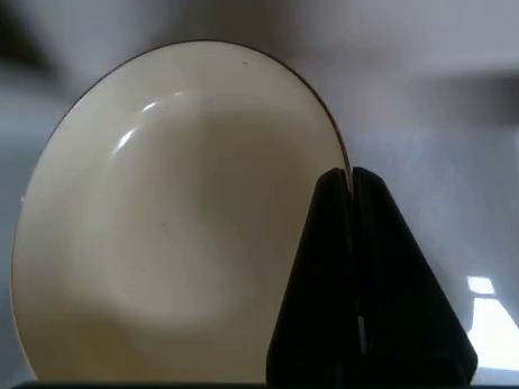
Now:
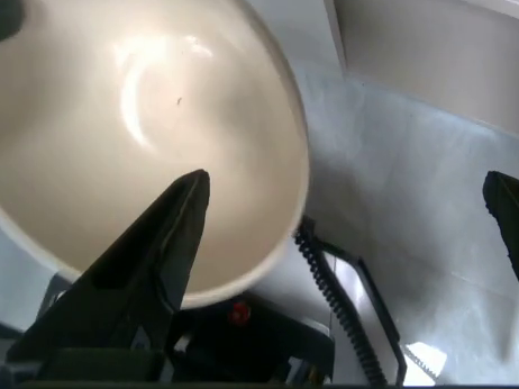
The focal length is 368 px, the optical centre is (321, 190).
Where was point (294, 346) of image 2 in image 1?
out of view
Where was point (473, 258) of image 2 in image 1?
[474, 261]
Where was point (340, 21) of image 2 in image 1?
hidden
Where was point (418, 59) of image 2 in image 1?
[320, 89]
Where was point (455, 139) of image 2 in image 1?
[405, 145]
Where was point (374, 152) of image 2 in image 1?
hidden
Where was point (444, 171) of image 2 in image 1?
[407, 182]
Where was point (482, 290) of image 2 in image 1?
[498, 292]
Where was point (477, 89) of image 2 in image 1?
[395, 96]
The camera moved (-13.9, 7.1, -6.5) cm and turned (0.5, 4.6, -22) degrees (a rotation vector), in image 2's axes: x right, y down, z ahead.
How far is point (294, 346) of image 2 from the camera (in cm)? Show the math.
Same point in image 1: out of view, so can't triangulate
Estimated depth ~ 48.1 cm
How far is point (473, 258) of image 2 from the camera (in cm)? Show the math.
Same point in image 1: (474, 261)
Lens distortion: small
Corrected for the turn = (474, 261) rotated by (-0.5, -4.6, 22) degrees = (404, 308)
Shift in x = 404 - 473 = -69 px
Pixels from centre = 404 - 321 = 83 px
Depth = (focal length * move right - pixels from centre * move ahead) / shift = (368 * (-13.9) - 83 * (-6.5)) / (-69) = (-5115.2 - (-539.5)) / (-69) = -4575.7 / (-69) = 66.3 cm
